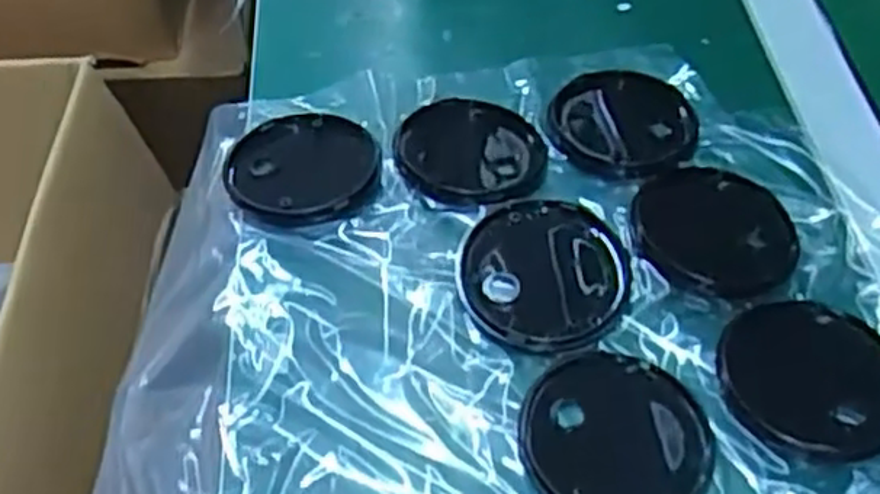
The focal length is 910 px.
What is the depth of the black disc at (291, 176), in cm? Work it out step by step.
Endpoints: (222, 170), (380, 169)
Actual span ≈ 7.8 cm
Span in pixels = sqrt((380 - 222)^2 + (170 - 169)^2) = 158 px
Distance = focal length * actual span / span in pixels = 910 * 7.8 / 158 = 44.9 cm
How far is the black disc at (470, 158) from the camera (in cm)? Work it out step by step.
Endpoints: (394, 151), (547, 151)
Actual span ≈ 7.8 cm
Span in pixels = 547 - 394 = 153 px
Distance = focal length * actual span / span in pixels = 910 * 7.8 / 153 = 46.4 cm
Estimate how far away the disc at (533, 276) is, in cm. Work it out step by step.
Endpoints: (457, 276), (630, 276)
Actual span ≈ 7.9 cm
Span in pixels = 630 - 457 = 173 px
Distance = focal length * actual span / span in pixels = 910 * 7.9 / 173 = 41.6 cm
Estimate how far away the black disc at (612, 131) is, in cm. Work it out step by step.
Endpoints: (544, 124), (699, 124)
Actual span ≈ 8.1 cm
Span in pixels = 699 - 544 = 155 px
Distance = focal length * actual span / span in pixels = 910 * 8.1 / 155 = 47.6 cm
